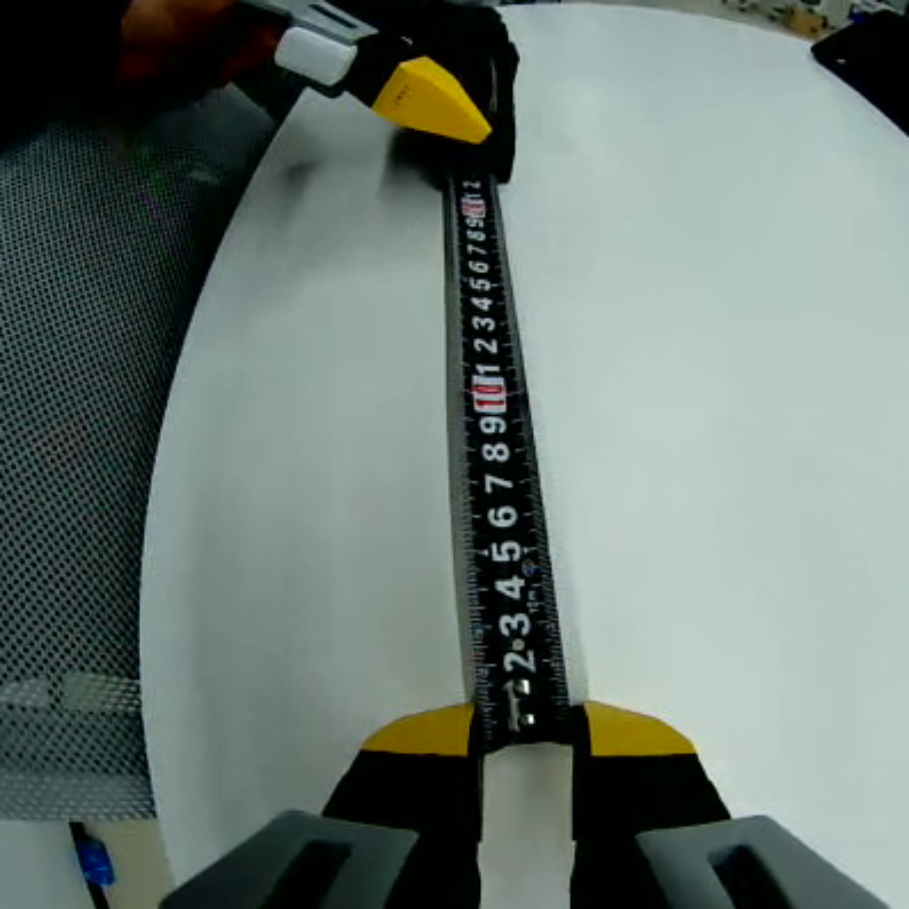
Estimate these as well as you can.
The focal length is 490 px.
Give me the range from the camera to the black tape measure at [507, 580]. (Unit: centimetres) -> 12.1
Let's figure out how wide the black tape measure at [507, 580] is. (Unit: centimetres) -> 2.3
